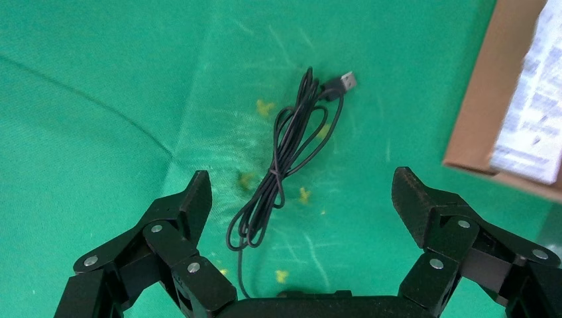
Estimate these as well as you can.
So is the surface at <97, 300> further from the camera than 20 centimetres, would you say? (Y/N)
N
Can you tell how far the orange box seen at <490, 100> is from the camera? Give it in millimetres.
approximately 254 millimetres
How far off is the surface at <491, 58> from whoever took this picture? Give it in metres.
approximately 0.253 metres
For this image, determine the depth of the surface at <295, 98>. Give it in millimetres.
approximately 220 millimetres
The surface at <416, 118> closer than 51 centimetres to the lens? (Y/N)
Y
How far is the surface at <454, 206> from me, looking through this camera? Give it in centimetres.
approximately 11.3 centimetres
